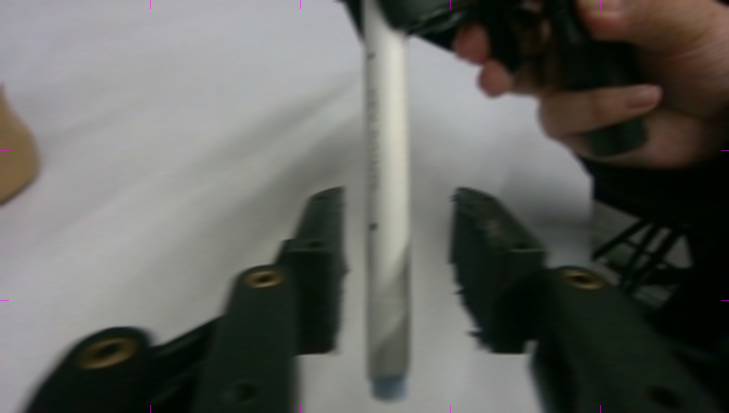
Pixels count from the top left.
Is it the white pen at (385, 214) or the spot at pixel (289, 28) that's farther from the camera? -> The spot at pixel (289, 28)
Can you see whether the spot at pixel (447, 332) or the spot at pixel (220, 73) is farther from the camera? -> The spot at pixel (220, 73)
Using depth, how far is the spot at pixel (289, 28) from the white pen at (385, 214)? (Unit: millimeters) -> ~368 millimeters
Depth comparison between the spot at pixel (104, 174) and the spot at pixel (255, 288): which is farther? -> The spot at pixel (104, 174)
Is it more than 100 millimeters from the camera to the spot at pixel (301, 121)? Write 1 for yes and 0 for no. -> 1
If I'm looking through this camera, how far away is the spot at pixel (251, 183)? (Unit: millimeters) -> ~231 millimeters
